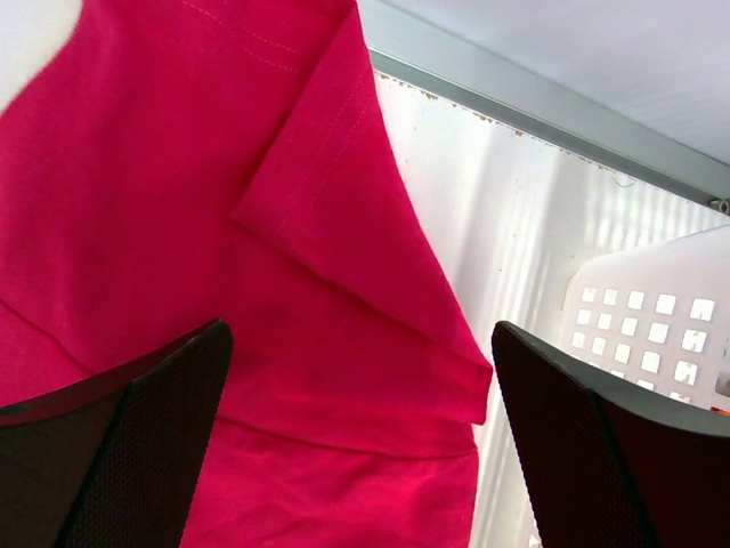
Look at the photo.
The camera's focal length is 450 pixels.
**Question:** Measure the sideways offset of the cloth at (199,171) from the jaws.
(A) right: 2.1 inches
(B) left: 2.1 inches
**Answer:** (B)

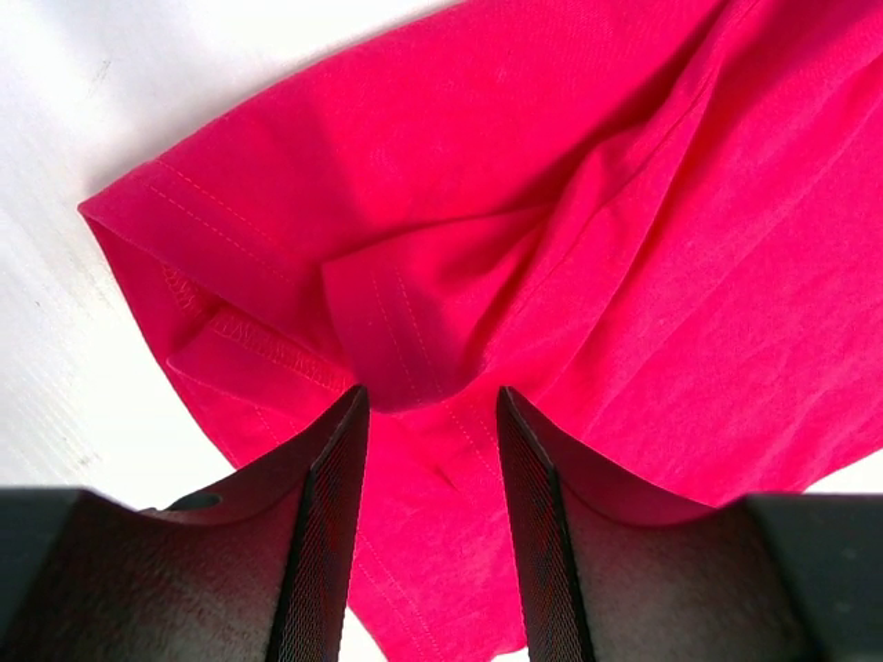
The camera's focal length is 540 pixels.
**Question:** Measure the sideways offset of the cloth at (604,207) from the jaws.
(A) left: 2.0 inches
(B) right: 2.0 inches
**Answer:** (B)

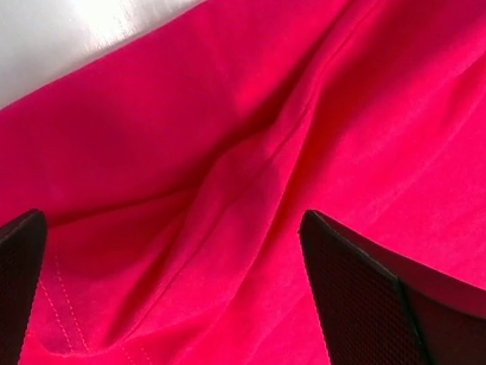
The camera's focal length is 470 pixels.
**Question:** Measure the sideways offset of the cloth at (369,83) from the jaws.
(A) left: 2.6 inches
(B) right: 2.6 inches
**Answer:** (B)

